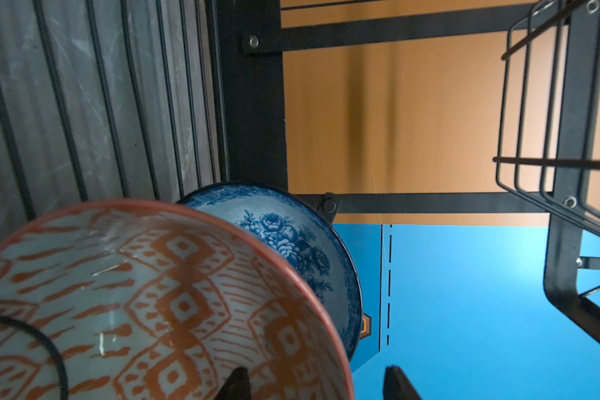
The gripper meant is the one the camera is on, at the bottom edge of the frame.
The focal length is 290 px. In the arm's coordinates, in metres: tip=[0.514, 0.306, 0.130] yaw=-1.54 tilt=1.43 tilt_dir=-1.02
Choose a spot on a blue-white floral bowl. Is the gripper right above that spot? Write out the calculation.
Blue-white floral bowl: at (254, 207)
Spot straight below the gripper: (320, 381)
Gap right in the picture ≈ 0.069 m, after correcting for the viewing angle (in raw pixels, the point is left of the landing spot)
Gap up in the picture ≈ 0.060 m
Picture right, in the arm's axes = (cos(yaw), sin(yaw)) = (cos(-1.54), sin(-1.54)) = (0.031, -1.000)
Picture up, in the arm's axes = (-sin(yaw), cos(yaw)) = (1.000, 0.031)
Move = gap right × picture right + gap up × picture up = 0.069 × (0.031, -1.000) + 0.060 × (1.000, 0.031) = (0.062, -0.067) m
Goal = tip + move = (0.514, 0.306) + (0.062, -0.067) = (0.576, 0.239) m
Distance to move = √(0.062² + (-0.067)²) = 0.091 m
Lined up (within 0.02 m)? 0.091 ≥ 0.02, so no
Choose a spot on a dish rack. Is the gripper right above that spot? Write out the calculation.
Dish rack: at (240, 39)
Spot straight below the gripper: (320, 381)
Gap right in the picture ≈ 0.078 m, after correcting for the viewing angle (in raw pixels, the point is left of the landing spot)
Gap up in the picture ≈ 0.165 m
Picture right, in the arm's axes = (cos(yaw), sin(yaw)) = (cos(-1.54), sin(-1.54)) = (0.031, -1.000)
Picture up, in the arm's axes = (-sin(yaw), cos(yaw)) = (1.000, 0.031)
Move = gap right × picture right + gap up × picture up = 0.078 × (0.031, -1.000) + 0.165 × (1.000, 0.031) = (0.167, -0.073) m
Goal = tip + move = (0.514, 0.306) + (0.167, -0.073) = (0.681, 0.233) m
Distance to move = √(0.167² + (-0.073)²) = 0.182 m
Lined up (within 0.02 m)? 0.182 ≥ 0.02, so no
